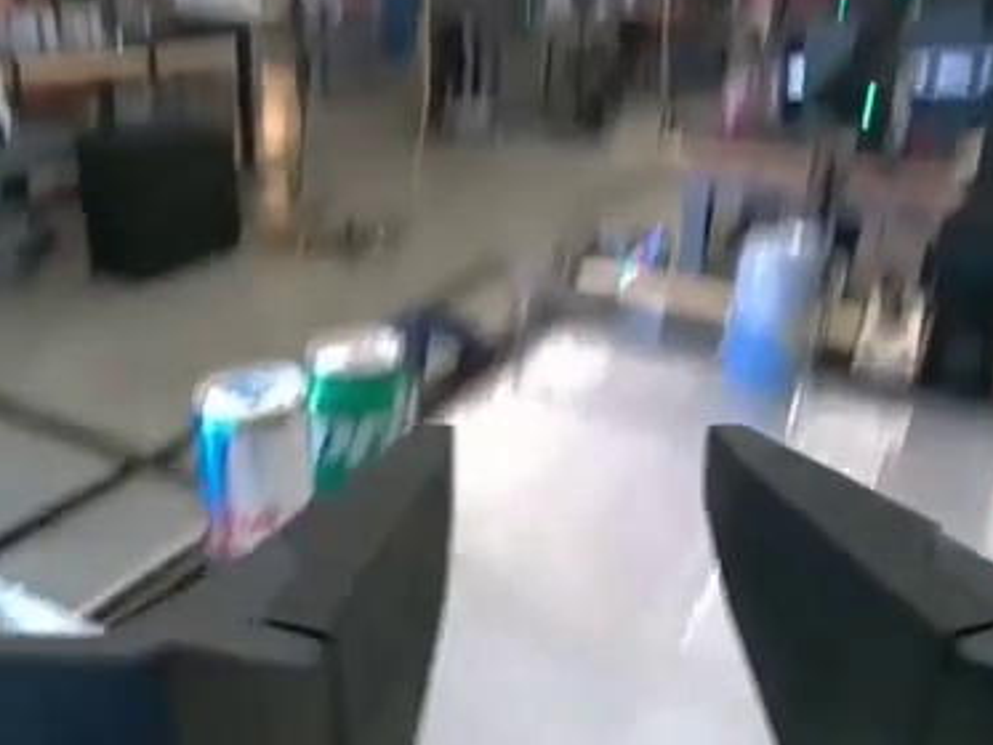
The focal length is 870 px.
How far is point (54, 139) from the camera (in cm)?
365.5
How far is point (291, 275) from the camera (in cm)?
384.6
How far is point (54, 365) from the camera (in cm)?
289.3
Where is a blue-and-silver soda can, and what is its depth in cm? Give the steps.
Position in the image: (778, 283)
Edge pixels: (734, 295), (815, 313)
Apparent span = √((815 - 734)² + (313 - 295)²) = 83 px
Physical span ≈ 5.8 cm
Depth = focal length × physical span / apparent span = 870 × 5.8 / 83 = 60.8 cm
